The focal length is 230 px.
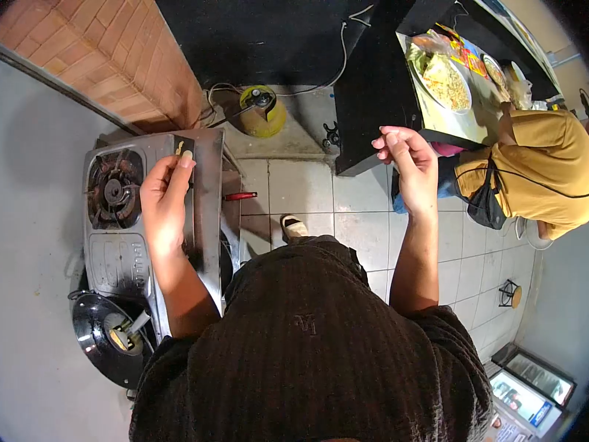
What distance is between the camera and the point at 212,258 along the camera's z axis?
2.060ft

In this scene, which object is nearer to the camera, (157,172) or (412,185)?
(157,172)

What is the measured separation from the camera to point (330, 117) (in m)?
1.351

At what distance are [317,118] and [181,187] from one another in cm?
130.3

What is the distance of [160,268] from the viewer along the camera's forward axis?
0.833ft

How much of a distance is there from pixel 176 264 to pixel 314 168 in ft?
4.143

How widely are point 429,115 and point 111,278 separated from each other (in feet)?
3.463

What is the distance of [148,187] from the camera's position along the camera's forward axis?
0.231 metres

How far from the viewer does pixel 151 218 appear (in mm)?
229

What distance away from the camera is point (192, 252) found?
59.1cm

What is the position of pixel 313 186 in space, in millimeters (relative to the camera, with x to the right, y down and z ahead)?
(119, -221, 1433)

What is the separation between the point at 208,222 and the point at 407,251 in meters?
0.542

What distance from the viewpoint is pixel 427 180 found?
0.836 ft

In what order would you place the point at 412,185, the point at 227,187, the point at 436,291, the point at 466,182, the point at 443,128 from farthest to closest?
1. the point at 227,187
2. the point at 466,182
3. the point at 443,128
4. the point at 436,291
5. the point at 412,185

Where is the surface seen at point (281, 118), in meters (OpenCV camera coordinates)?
(-0.065, -0.566, 1.163)

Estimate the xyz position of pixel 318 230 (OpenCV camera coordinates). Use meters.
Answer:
(0.153, 0.058, 1.455)

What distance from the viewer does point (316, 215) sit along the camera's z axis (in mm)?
1461

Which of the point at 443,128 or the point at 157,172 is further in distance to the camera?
the point at 443,128

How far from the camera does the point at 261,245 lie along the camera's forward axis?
1.424 m

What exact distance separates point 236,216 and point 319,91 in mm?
969

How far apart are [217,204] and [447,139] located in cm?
79.6

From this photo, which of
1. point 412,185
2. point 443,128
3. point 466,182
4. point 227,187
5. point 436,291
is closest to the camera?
point 412,185
